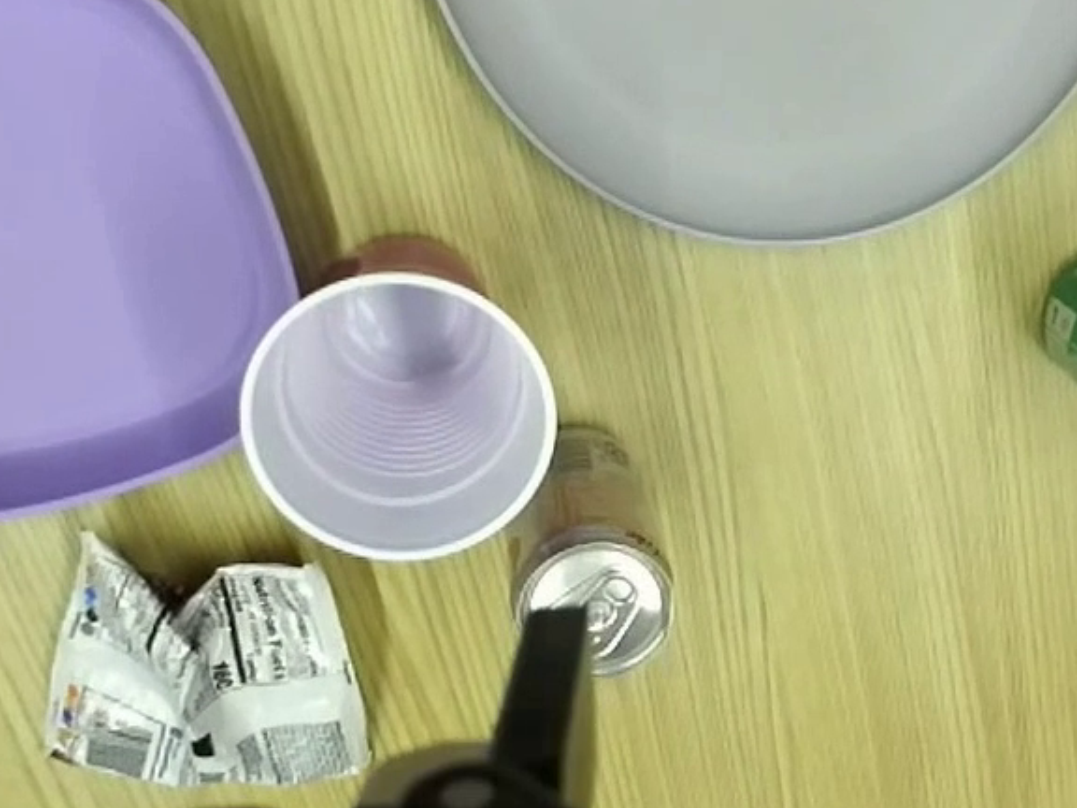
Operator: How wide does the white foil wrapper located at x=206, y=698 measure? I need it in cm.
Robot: 11.8 cm.
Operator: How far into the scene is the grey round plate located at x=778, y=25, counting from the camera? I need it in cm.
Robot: 49.5 cm.
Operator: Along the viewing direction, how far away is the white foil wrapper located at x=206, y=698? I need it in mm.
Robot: 529 mm.
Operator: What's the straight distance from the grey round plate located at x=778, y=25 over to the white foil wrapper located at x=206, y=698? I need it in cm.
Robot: 33.4 cm.
